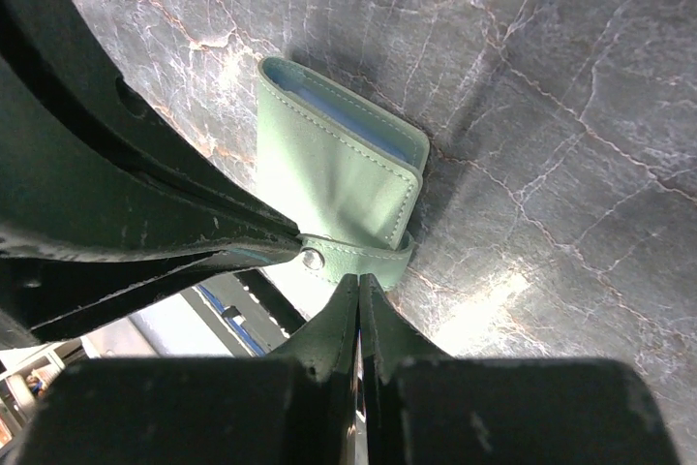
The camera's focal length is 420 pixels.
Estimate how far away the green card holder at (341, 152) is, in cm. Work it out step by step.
Physical size ~ 6.9 cm
Edges: (316, 278), (346, 89)
Size in the image = sqrt((346 - 316)**2 + (278 - 89)**2) = 191 px
Distance from the camera = focal length * physical size / size in the image = 420 * 6.9 / 191 = 15.2 cm
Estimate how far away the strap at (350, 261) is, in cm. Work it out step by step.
Physical size ~ 3.9 cm
Edges: (304, 263), (408, 260)
Size in the image = sqrt((408 - 304)**2 + (263 - 260)**2) = 104 px
Distance from the camera = focal length * physical size / size in the image = 420 * 3.9 / 104 = 15.8 cm
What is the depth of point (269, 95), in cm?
14.8
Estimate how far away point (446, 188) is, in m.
0.142
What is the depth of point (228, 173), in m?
0.234
